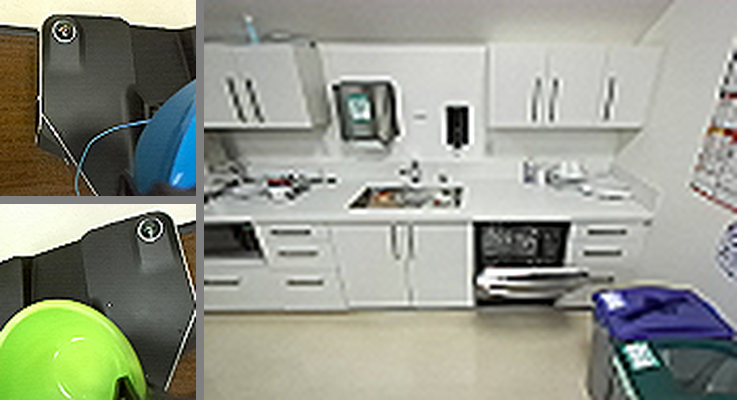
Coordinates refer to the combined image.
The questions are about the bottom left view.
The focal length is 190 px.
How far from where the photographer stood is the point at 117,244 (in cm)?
44.6

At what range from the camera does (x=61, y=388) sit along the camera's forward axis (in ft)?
0.555

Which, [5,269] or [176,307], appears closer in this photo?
[176,307]

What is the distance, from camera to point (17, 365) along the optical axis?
0.548 feet

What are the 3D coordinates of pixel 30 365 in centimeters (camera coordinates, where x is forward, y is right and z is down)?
(17.0, -6.0, 5.7)

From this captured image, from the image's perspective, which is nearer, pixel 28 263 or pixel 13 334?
pixel 13 334

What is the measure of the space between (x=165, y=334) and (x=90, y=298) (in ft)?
0.610

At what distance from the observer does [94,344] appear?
0.554ft

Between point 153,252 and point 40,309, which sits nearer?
point 40,309

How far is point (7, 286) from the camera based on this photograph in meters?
0.564

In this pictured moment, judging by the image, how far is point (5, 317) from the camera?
547 mm

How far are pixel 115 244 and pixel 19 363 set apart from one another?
35.7cm

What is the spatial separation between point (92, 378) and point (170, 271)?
31.1 centimetres

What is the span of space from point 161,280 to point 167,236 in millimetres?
99

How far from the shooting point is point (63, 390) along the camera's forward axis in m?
0.168

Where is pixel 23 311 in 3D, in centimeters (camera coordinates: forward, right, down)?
(15.9, -6.2, 0.8)

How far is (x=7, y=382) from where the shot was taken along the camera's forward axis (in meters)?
0.156
